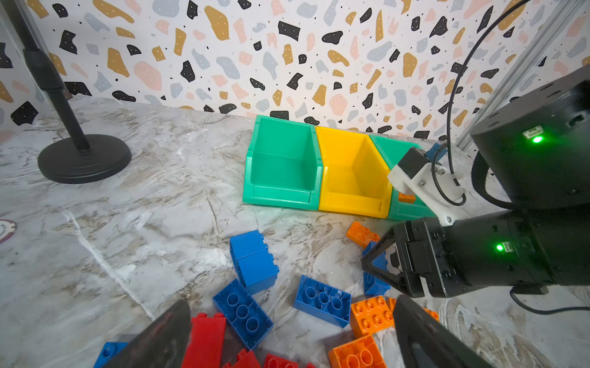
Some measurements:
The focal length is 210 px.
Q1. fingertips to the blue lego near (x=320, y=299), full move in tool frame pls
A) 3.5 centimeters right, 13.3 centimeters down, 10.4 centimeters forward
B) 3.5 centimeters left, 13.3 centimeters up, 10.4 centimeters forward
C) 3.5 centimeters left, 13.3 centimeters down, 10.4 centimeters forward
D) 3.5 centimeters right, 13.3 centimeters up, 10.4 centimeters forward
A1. A

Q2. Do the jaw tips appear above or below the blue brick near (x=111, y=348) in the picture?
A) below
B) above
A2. B

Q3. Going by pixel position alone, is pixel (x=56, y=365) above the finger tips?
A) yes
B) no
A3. B

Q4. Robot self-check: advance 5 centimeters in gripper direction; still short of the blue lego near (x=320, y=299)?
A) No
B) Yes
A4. B

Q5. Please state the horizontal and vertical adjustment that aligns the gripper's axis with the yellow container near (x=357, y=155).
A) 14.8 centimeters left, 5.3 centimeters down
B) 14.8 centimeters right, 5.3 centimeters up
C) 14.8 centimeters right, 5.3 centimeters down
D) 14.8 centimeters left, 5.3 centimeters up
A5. C

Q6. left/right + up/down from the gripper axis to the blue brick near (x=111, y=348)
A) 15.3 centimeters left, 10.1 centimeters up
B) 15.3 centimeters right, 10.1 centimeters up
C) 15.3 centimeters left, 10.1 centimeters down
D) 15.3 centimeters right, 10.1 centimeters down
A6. C

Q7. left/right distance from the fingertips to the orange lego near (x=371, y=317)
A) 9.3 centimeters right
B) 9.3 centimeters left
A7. A

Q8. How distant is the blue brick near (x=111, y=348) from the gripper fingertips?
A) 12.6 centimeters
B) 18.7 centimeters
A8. B

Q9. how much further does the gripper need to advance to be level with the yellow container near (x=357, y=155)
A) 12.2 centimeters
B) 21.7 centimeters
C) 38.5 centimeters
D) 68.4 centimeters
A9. C

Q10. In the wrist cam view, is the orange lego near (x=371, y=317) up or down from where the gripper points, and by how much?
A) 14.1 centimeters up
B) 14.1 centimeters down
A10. B

